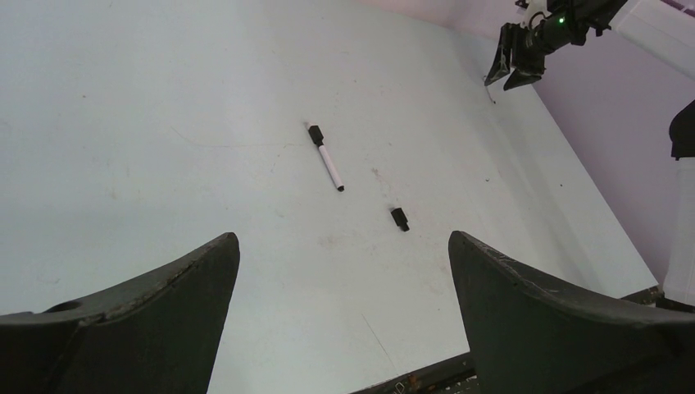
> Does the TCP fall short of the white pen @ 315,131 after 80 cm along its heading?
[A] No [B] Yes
[A] No
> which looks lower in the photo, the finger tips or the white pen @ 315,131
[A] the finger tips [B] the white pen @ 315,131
[A] the finger tips
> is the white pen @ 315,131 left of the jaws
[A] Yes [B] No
[A] Yes
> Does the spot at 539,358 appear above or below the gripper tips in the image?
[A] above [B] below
[B] below
